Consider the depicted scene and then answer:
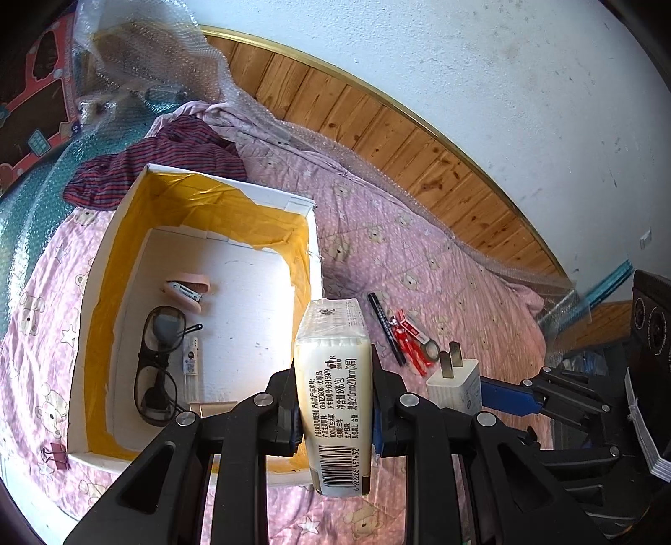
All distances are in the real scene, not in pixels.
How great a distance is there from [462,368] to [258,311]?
0.930 ft

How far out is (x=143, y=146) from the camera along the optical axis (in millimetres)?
291

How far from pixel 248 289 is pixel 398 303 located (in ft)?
0.924

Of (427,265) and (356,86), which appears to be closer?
(356,86)

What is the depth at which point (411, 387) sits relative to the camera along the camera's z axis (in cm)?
40.4

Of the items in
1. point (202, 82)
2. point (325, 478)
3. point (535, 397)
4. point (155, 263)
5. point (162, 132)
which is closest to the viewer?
point (325, 478)

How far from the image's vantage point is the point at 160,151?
0.305 metres

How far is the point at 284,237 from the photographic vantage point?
0.371m

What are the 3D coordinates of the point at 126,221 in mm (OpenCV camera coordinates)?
(-231, -70, 210)

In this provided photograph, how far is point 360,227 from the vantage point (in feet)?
1.793

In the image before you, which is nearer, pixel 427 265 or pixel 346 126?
pixel 346 126

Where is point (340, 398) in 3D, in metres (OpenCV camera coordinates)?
(0.002, 0.035, 0.073)

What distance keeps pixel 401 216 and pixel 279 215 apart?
1.349 feet

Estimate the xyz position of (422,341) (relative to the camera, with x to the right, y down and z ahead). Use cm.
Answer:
(16.0, 10.5, 44.6)

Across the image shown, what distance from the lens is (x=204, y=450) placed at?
6.2cm

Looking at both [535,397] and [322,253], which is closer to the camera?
[535,397]

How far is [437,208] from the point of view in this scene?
67.3cm

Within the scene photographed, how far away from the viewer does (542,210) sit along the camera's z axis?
58.7 cm

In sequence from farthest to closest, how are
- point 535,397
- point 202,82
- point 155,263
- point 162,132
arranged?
1. point 202,82
2. point 162,132
3. point 155,263
4. point 535,397

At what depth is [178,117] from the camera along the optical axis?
0.374 meters

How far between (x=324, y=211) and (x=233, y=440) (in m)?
0.496

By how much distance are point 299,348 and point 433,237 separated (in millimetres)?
697

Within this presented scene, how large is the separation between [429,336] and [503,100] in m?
0.576
